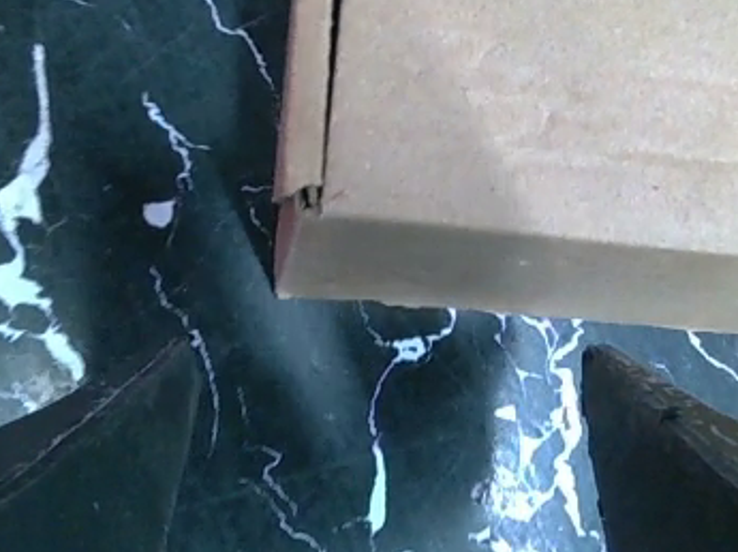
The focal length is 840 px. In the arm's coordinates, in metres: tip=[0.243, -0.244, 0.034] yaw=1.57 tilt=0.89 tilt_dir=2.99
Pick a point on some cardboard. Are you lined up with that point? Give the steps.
Cardboard: pixel (683, 28)
Spot straight below the gripper: (363, 350)
Gap right in the picture: about 0.040 m
Gap up in the picture: about 0.054 m
Picture right, in the arm's axes = (cos(yaw), sin(yaw)) = (cos(1.57), sin(1.57)) = (0.001, 1.000)
Picture up, in the arm's axes = (-sin(yaw), cos(yaw)) = (-1.000, 0.001)
Move = gap right * picture right + gap up * picture up = 0.040 * (0.001, 1.000) + 0.054 * (-1.000, 0.001) = (-0.054, 0.040) m
Target = tip + move = (0.243, -0.244) + (-0.054, 0.040) = (0.189, -0.204) m
Distance to move = sqrt((-0.054)^2 + 0.040^2) = 0.067 m
Lined up (within 0.02 m)? 0.067 >= 0.02, so no
